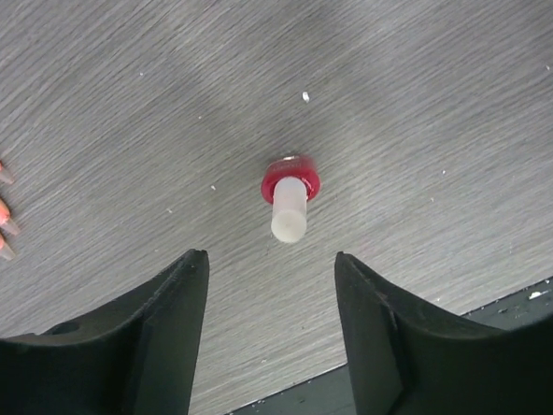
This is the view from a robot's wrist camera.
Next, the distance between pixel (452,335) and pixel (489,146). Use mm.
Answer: 191 millimeters
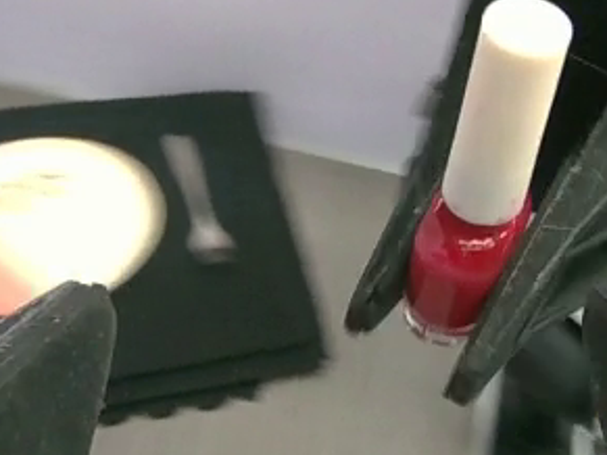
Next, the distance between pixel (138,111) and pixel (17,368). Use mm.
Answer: 771 millimeters
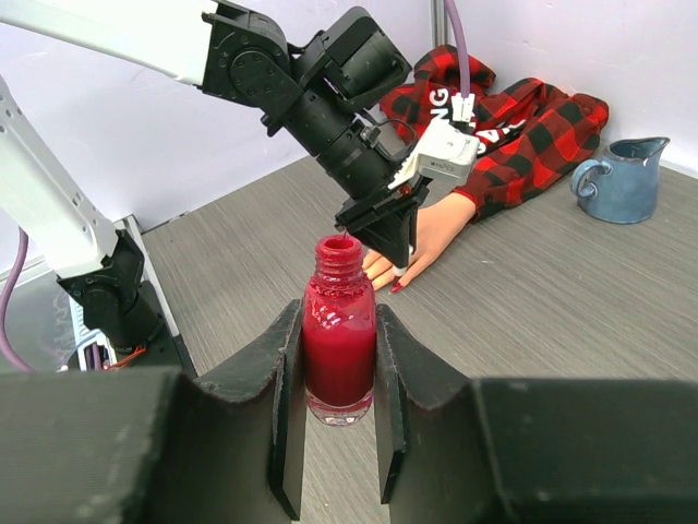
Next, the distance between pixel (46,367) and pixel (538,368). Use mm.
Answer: 603 millimeters
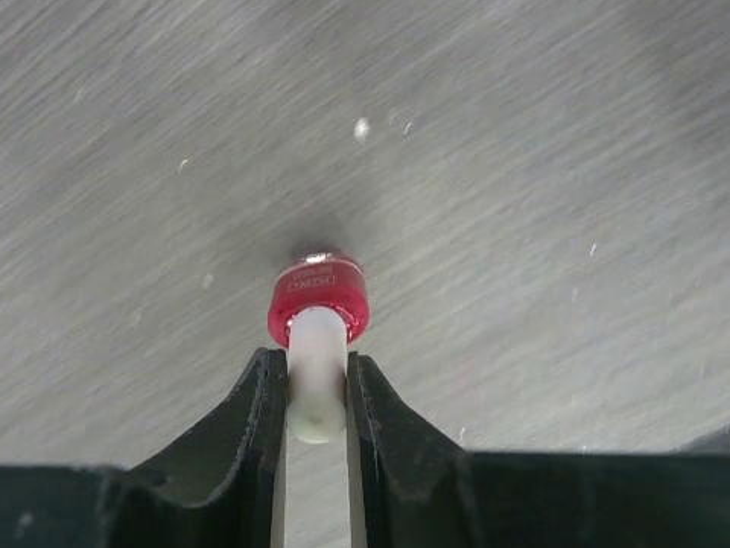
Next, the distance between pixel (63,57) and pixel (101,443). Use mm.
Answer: 159 millimeters
